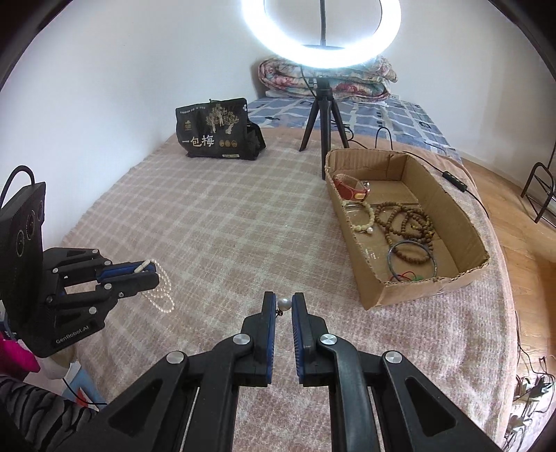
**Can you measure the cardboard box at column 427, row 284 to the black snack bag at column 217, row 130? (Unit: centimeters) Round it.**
50

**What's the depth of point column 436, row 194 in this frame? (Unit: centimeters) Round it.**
26

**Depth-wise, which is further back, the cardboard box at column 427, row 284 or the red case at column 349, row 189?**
red case

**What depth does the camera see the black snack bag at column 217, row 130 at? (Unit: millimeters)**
443

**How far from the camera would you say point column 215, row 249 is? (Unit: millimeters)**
290

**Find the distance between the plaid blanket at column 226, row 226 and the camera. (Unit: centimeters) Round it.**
32

